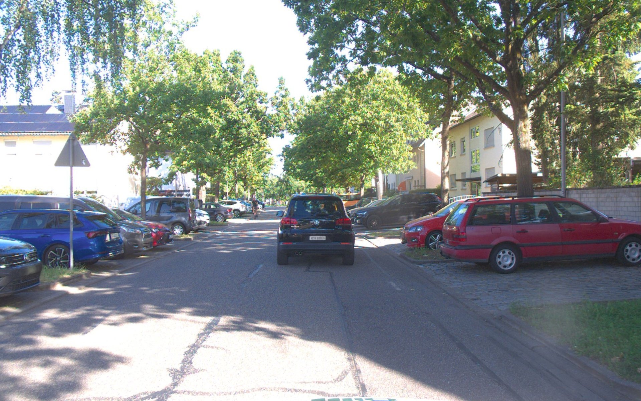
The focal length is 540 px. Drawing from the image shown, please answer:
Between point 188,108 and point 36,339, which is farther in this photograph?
point 188,108

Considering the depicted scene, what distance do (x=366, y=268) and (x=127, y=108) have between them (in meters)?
12.9

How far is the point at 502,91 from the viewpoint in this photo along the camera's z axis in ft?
47.0

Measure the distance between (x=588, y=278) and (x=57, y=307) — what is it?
9573mm

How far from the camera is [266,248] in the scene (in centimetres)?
1813

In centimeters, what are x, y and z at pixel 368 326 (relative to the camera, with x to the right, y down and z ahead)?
(55, 158, 689)

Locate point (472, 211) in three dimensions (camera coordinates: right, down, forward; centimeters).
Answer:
(302, 28, 1107)

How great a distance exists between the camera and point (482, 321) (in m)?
7.39

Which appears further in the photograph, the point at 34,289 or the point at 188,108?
the point at 188,108

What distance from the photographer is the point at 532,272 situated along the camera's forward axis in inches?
429

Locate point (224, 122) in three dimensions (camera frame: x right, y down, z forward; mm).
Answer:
(-9422, -6570, 50033)

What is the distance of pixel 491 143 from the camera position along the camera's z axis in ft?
130

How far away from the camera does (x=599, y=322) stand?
20.3ft

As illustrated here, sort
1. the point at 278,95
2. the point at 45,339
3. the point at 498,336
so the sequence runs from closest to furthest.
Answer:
1. the point at 498,336
2. the point at 45,339
3. the point at 278,95

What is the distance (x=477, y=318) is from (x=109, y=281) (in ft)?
27.9

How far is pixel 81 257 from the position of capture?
1276 cm

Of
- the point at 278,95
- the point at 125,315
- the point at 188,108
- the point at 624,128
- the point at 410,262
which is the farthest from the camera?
the point at 278,95

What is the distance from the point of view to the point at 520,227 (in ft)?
35.7

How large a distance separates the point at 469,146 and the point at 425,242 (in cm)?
3047

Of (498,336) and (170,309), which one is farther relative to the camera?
(170,309)

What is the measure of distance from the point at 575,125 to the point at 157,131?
16.2 metres

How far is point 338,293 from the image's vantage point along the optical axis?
9.21 metres

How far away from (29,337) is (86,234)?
599cm
